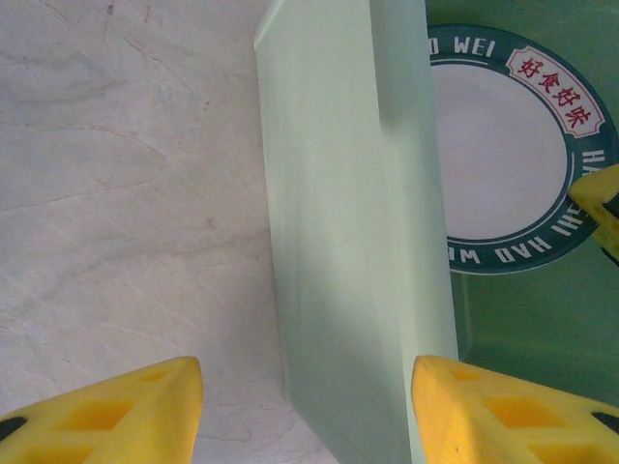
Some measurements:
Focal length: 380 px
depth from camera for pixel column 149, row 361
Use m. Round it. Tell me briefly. Depth: 0.25 meters.
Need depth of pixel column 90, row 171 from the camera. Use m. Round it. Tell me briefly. 0.24 meters or so.
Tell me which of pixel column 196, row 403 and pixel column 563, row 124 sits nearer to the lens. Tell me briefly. Pixel column 196, row 403, it seems.
